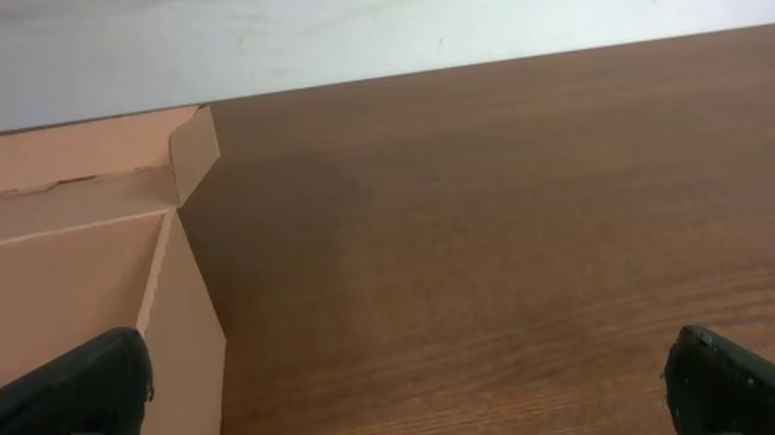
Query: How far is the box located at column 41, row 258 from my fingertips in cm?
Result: 24.0 centimeters
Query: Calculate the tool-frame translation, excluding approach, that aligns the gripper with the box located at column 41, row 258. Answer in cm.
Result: left by 17.9 centimeters; down by 8.1 centimeters
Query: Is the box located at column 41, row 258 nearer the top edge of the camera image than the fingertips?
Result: yes
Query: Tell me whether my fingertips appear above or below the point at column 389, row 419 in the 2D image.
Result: above
